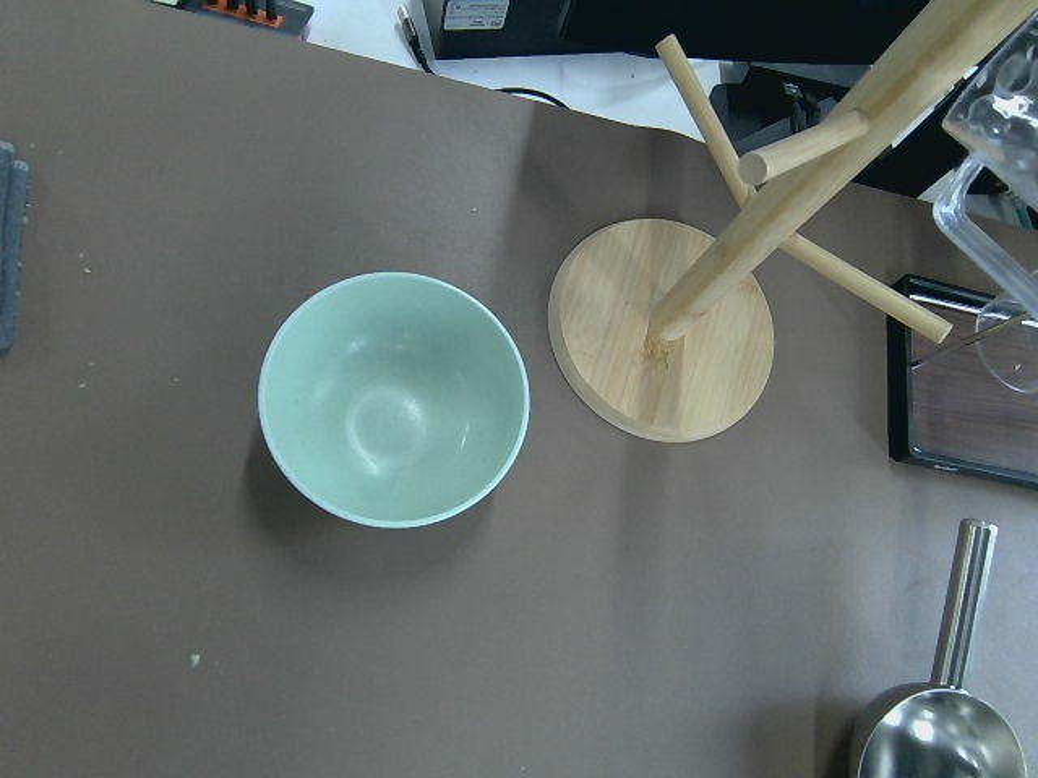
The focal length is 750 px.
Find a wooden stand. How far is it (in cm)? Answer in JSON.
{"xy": [660, 331], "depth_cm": 45.8}
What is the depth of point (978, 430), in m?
0.502
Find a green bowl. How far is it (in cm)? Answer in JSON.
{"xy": [394, 389], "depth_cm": 42.0}
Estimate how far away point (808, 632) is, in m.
0.440
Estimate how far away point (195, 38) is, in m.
0.478
